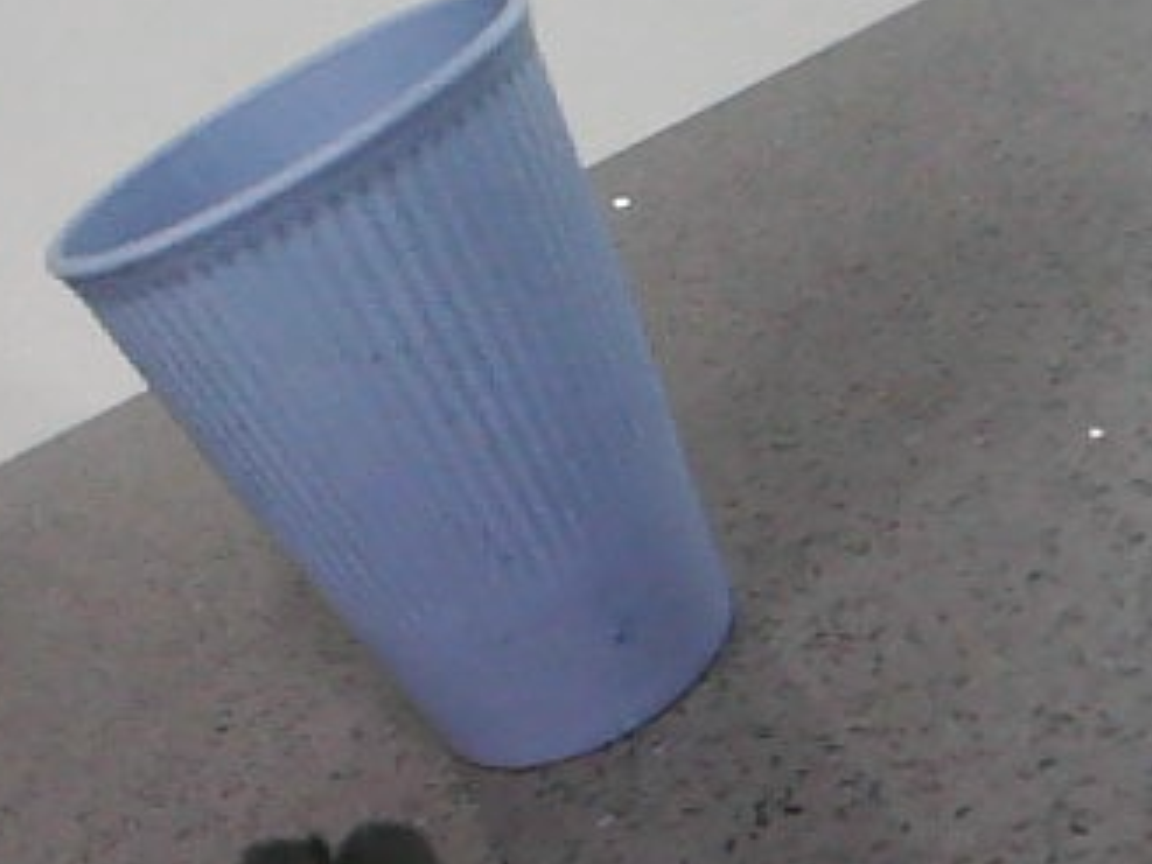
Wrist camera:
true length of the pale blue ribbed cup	0.123 meters
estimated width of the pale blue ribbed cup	0.065 meters
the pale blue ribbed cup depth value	0.235 meters
